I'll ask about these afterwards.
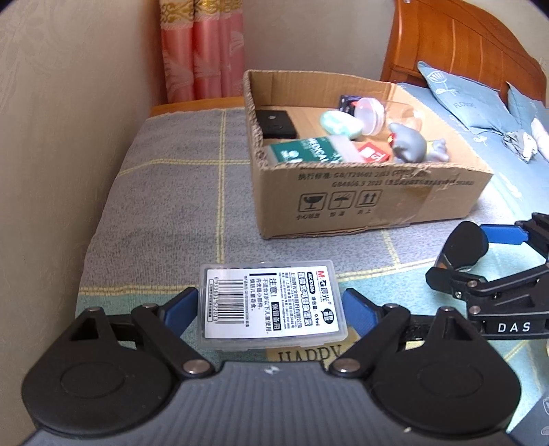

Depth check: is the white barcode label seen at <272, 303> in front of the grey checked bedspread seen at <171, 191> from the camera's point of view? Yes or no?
yes
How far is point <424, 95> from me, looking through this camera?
0.879m
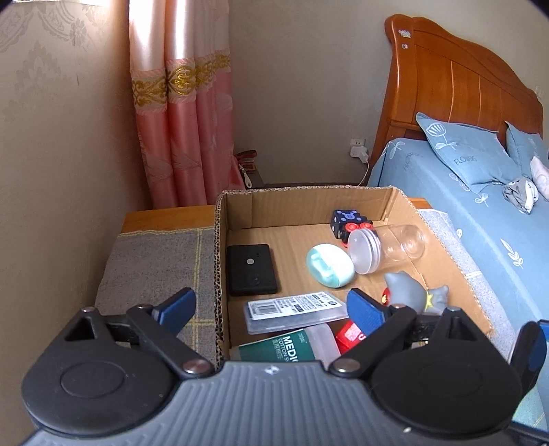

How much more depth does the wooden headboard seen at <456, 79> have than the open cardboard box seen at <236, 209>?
0.541m
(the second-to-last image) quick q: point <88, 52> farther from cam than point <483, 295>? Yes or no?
yes
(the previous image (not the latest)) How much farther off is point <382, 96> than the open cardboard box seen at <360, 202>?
0.166m
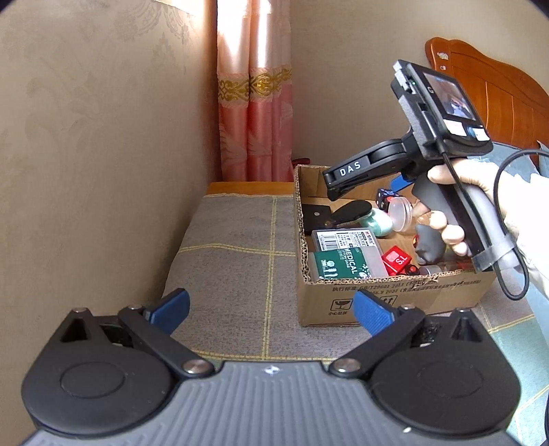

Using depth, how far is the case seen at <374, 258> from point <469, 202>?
0.123m
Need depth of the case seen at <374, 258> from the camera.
0.262m
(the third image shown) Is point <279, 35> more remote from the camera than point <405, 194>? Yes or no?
yes
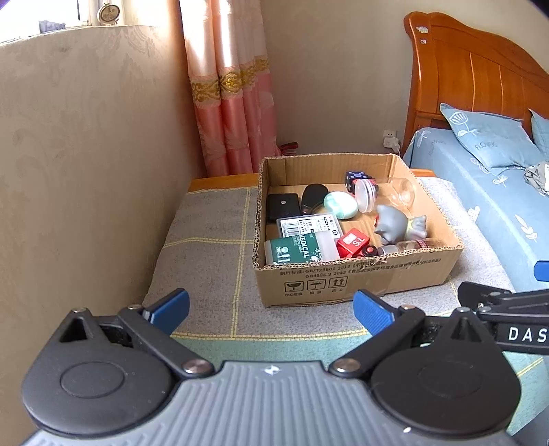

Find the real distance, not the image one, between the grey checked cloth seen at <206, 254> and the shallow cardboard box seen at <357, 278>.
0.218m
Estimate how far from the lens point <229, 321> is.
0.294m
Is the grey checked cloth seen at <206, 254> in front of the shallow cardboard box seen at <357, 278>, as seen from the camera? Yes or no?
no
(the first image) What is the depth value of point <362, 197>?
0.192m
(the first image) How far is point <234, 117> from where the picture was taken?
0.352m
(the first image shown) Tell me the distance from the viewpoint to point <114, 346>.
0.060m
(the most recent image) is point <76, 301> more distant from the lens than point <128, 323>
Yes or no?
yes
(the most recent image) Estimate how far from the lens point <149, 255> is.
0.391m
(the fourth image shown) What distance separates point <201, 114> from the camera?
0.546m
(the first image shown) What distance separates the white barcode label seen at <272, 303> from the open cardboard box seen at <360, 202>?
0.110m
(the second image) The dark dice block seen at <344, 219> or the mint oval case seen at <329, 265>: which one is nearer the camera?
the mint oval case
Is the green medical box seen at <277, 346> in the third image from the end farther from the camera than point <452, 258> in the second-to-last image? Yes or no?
no
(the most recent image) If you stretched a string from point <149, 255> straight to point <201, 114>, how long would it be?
0.353m
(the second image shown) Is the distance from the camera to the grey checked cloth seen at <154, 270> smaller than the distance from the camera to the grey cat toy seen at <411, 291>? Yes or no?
no
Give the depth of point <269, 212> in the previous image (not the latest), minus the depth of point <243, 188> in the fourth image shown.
-0.071m
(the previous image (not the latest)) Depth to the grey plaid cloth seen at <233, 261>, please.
0.336m
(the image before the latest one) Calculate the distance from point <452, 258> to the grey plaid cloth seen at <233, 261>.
0.296m
